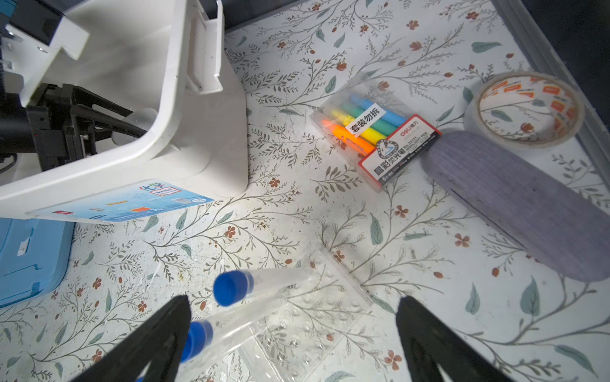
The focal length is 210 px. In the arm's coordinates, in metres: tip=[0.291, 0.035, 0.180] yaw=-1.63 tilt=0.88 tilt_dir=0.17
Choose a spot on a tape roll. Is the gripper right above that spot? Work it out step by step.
Tape roll: at (524, 109)
Where the gripper would land: (331, 289)
Offset right in the image ≈ 0.234 m
Offset up in the image ≈ 0.176 m
Image right, in the arm's axes = (cos(yaw), sin(yaw)) = (cos(-1.63), sin(-1.63)) = (-0.059, -0.998)
Image up, in the arm's axes = (-sin(yaw), cos(yaw)) = (0.998, -0.059)
Move = offset right × image right + offset up × image up = 0.234 × (-0.059, -0.998) + 0.176 × (0.998, -0.059) = (0.162, -0.244) m
Target = tip + move = (0.291, 0.035) + (0.162, -0.244) = (0.453, -0.209) m
Length of the move = √(0.162² + (-0.244)²) = 0.293 m
Lined up (within 0.02 m)? 0.293 ≥ 0.02, so no
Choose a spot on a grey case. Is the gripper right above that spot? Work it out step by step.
Grey case: at (521, 198)
Where the gripper would land: (331, 289)
Offset right in the image ≈ 0.177 m
Offset up in the image ≈ 0.071 m
Image right, in the arm's axes = (cos(yaw), sin(yaw)) = (cos(-1.63), sin(-1.63)) = (-0.059, -0.998)
Image up, in the arm's axes = (-sin(yaw), cos(yaw)) = (0.998, -0.059)
Move = offset right × image right + offset up × image up = 0.177 × (-0.059, -0.998) + 0.071 × (0.998, -0.059) = (0.060, -0.181) m
Target = tip + move = (0.291, 0.035) + (0.060, -0.181) = (0.351, -0.146) m
Length of the move = √(0.060² + (-0.181)²) = 0.191 m
Lined up (within 0.02 m)? 0.191 ≥ 0.02, so no
